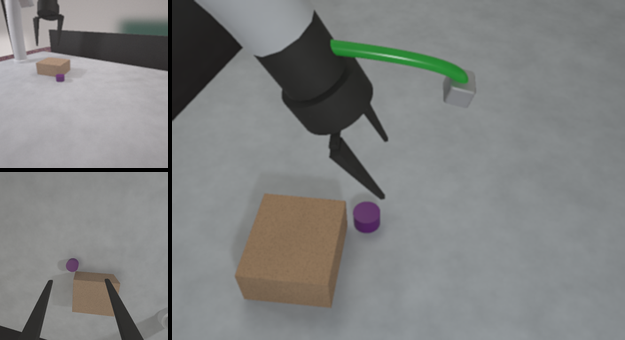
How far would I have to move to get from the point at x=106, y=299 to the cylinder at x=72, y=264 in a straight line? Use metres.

0.147 metres

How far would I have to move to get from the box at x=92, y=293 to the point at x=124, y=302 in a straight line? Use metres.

0.160 metres

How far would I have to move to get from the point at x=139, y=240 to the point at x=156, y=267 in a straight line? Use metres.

0.111 metres

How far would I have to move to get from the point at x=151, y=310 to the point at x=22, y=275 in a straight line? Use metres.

0.511 metres

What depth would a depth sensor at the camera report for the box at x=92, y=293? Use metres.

0.253 metres

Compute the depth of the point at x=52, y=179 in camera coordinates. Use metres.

0.237 metres

